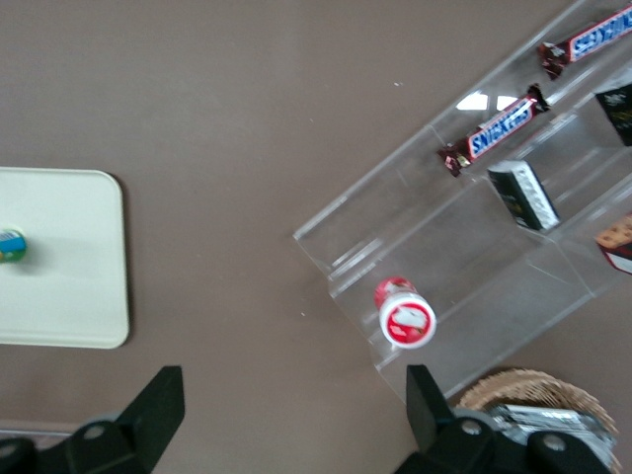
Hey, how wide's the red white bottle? 5.1cm.
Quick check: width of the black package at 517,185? 4.1cm.
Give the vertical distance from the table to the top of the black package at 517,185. 14.4cm.
